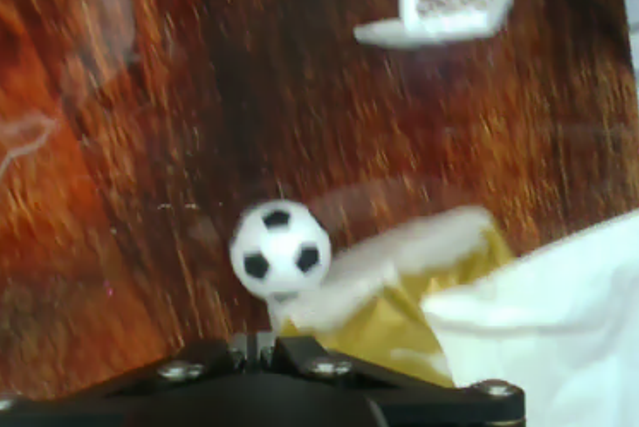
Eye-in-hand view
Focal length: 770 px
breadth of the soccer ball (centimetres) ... 3.5
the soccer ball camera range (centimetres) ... 27.2
